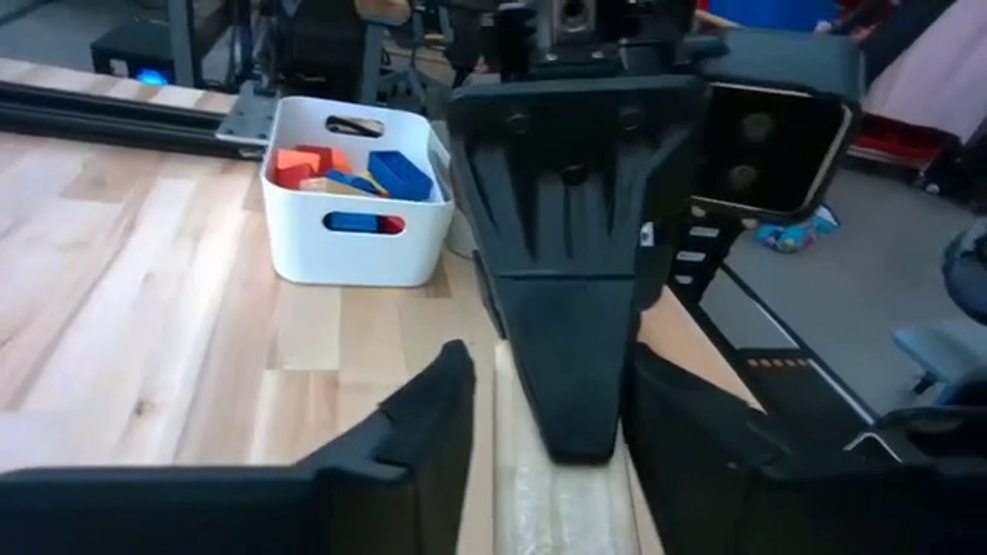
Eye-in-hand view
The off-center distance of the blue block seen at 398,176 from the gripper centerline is 9.8cm left.
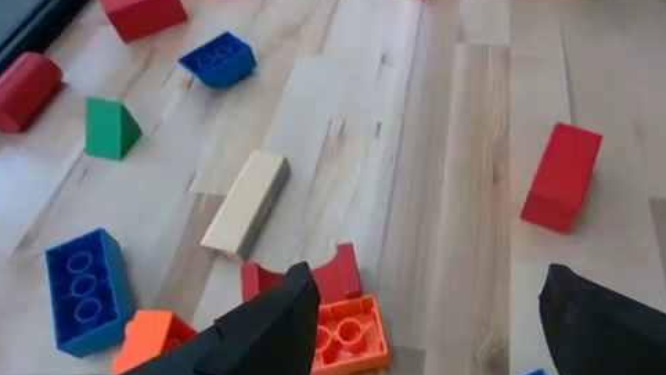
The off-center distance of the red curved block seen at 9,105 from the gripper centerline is 28.5cm left.
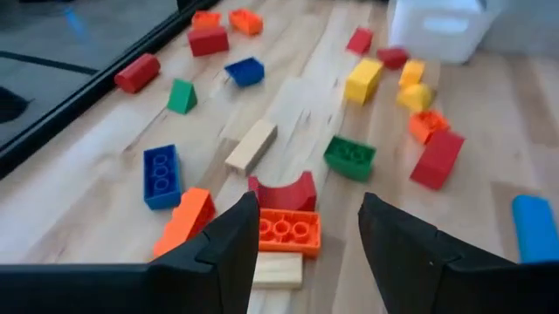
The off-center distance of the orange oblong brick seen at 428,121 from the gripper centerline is 15.7cm right.
